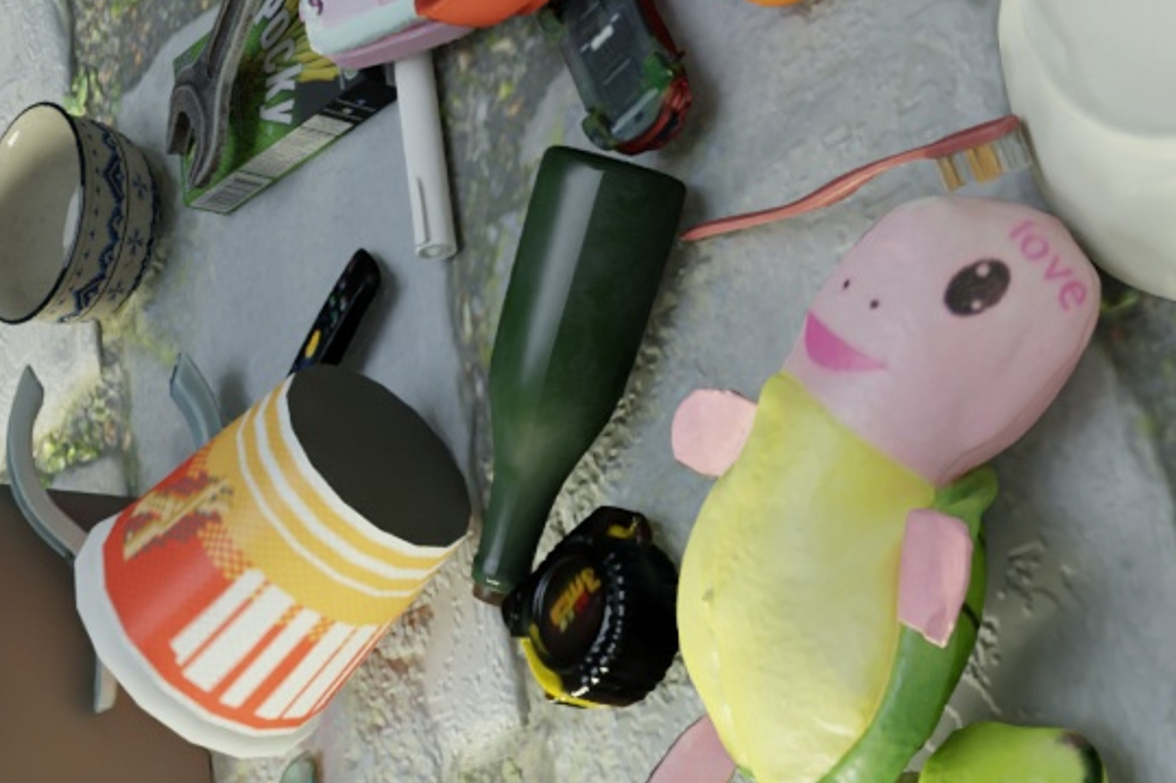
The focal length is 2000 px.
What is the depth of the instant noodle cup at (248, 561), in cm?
81.6
